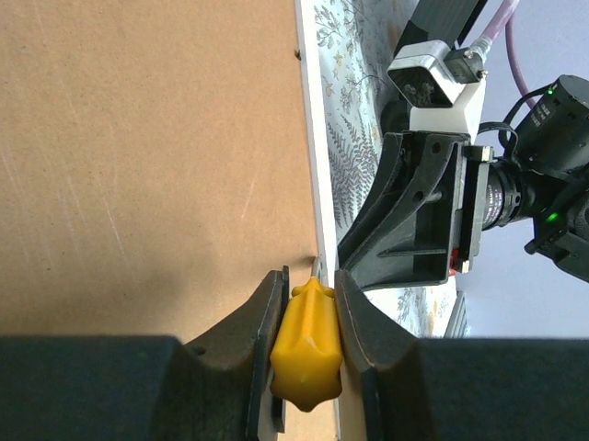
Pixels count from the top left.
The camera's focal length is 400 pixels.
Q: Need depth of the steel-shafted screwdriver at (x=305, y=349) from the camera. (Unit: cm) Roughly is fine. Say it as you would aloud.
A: eight centimetres
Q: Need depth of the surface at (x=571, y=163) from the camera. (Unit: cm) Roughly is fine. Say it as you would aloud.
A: twenty-seven centimetres
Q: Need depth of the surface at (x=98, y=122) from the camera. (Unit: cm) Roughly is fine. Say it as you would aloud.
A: thirteen centimetres
